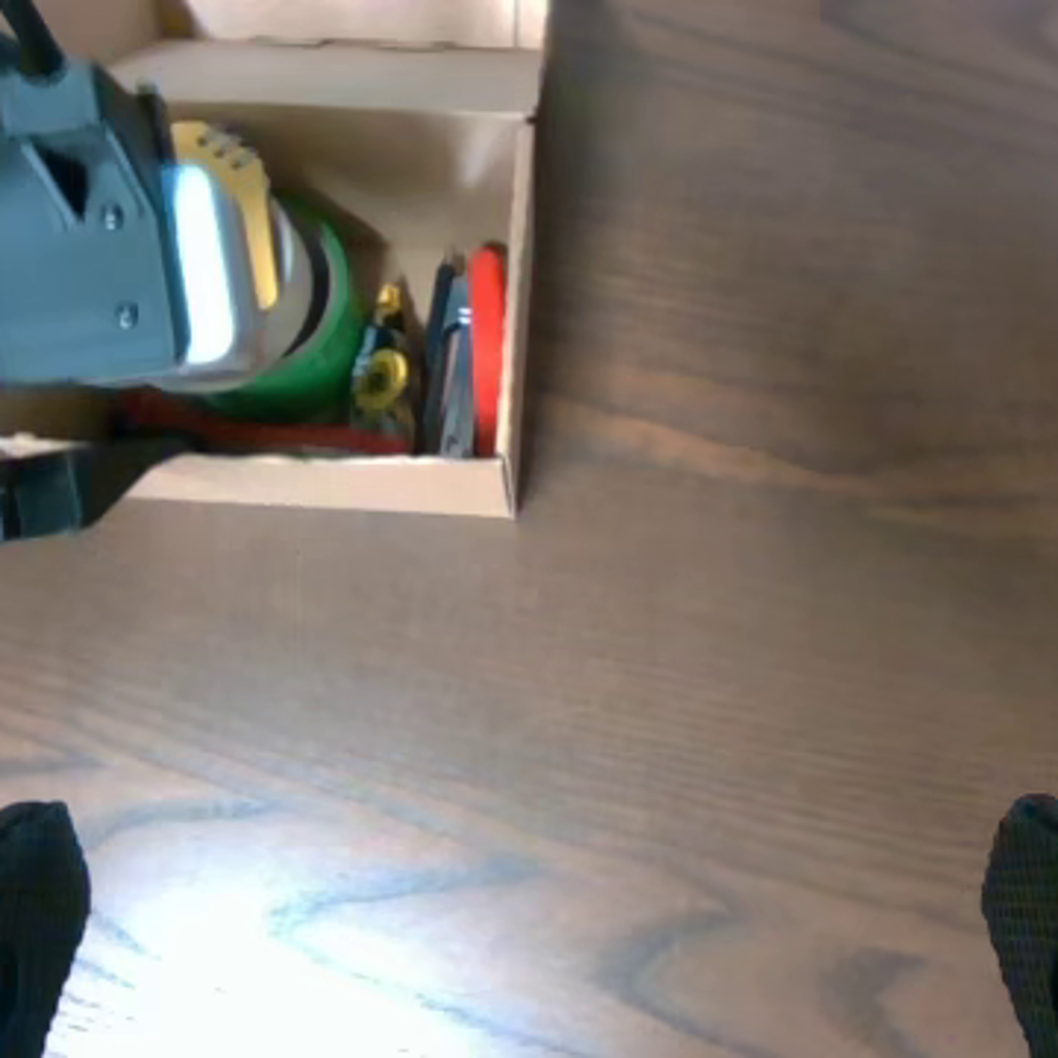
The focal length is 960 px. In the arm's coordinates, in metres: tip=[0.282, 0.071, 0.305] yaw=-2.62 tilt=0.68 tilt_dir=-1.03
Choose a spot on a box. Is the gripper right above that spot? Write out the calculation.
Box: pixel (377, 89)
Spot straight below the gripper: (540, 792)
Error right in the picture ~ -0.068 m
Error up in the picture ~ 0.277 m
Picture right, in the arm's axes = (cos(yaw), sin(yaw)) = (cos(-2.62), sin(-2.62)) = (-0.867, -0.498)
Picture up, in the arm's axes = (-sin(yaw), cos(yaw)) = (0.498, -0.867)
Move = error right * picture right + error up * picture up = -0.068 * (-0.867, -0.498) + 0.277 * (0.498, -0.867) = (0.197, -0.206) m
Target = tip + move = (0.282, 0.071) + (0.197, -0.206) = (0.479, -0.135) m
Length of the move = sqrt(0.197**2 + (-0.206)**2) = 0.285 m
Lined up (within 0.02 m)? 0.285 >= 0.02, so no
